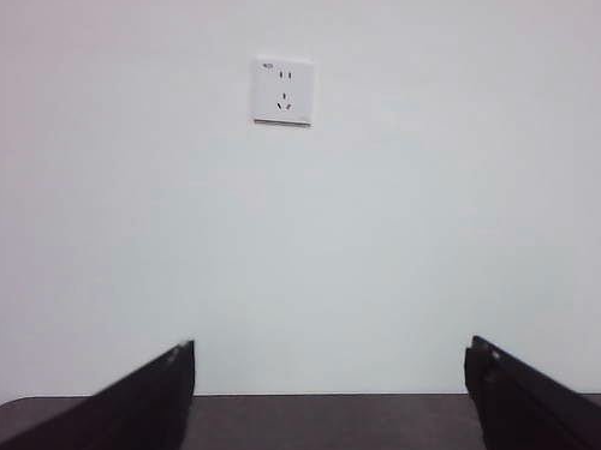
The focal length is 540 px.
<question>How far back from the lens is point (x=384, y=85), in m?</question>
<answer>0.844m.</answer>
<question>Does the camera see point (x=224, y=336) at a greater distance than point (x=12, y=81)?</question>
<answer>Yep.</answer>
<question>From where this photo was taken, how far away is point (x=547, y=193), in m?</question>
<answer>0.913m.</answer>
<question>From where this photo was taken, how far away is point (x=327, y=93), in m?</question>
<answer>0.835m.</answer>
